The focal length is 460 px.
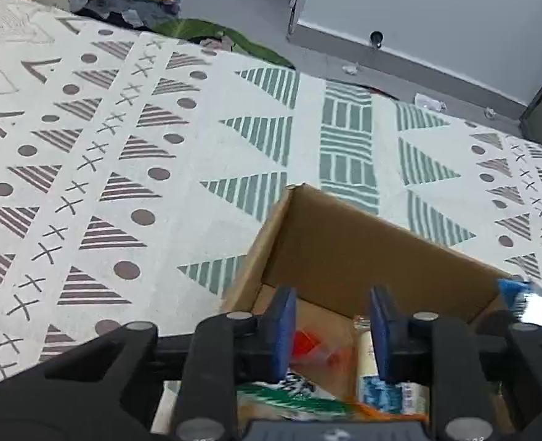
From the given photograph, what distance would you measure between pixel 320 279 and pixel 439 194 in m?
0.187

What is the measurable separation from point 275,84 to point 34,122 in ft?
0.820

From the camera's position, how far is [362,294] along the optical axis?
294mm

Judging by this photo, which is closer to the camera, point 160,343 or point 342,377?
point 160,343

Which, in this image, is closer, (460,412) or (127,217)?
(460,412)

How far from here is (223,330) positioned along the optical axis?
98 mm

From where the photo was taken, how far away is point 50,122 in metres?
0.372

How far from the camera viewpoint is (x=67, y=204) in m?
0.322

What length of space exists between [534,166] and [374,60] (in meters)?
1.039

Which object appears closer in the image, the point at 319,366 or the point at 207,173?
the point at 319,366

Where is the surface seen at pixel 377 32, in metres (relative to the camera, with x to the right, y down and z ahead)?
(0.336, -0.606, 1.368)

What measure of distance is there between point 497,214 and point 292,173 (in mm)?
213

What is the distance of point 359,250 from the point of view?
27.3 cm

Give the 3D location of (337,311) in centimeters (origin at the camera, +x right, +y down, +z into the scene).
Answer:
(4.5, 6.3, 31.2)

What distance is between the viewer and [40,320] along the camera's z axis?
10.19 inches

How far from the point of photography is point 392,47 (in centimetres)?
141.2

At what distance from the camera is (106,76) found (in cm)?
42.3

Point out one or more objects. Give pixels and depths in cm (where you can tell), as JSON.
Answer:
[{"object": "open brown cardboard box", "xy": [340, 243], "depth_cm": 27.5}, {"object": "red-and-clear wrapper", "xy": [310, 345]}, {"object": "green-and-white packet", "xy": [297, 395]}]
